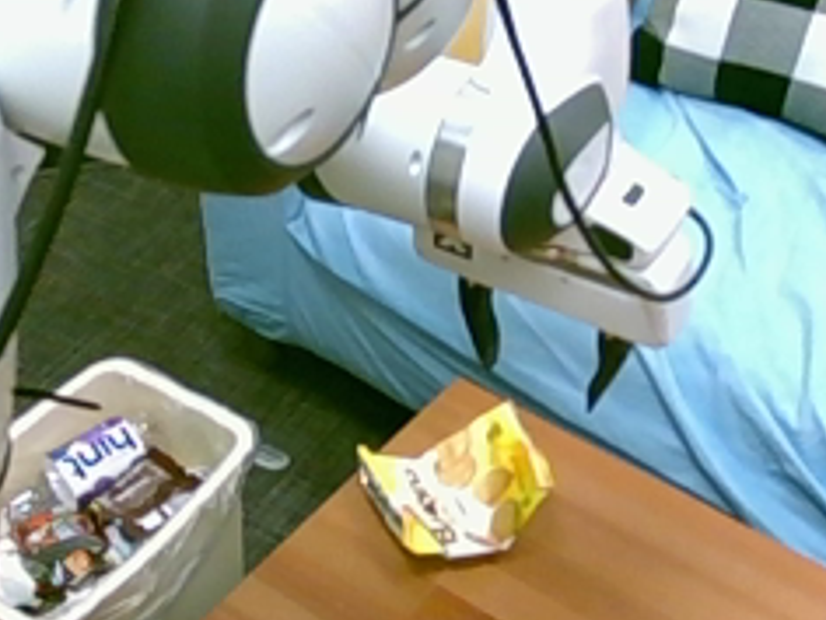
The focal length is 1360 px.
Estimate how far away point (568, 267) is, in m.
0.909
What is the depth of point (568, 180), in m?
0.750
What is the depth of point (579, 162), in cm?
75.2
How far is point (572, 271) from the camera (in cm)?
90.6
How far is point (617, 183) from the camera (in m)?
0.855
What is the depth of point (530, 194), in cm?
73.4
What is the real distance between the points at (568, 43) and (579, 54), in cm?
1.0
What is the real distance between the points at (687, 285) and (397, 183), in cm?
23.6
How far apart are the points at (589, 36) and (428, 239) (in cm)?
24.0
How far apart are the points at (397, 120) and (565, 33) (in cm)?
10.3
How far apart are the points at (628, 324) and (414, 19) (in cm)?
42.0
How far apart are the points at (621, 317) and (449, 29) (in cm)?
38.8
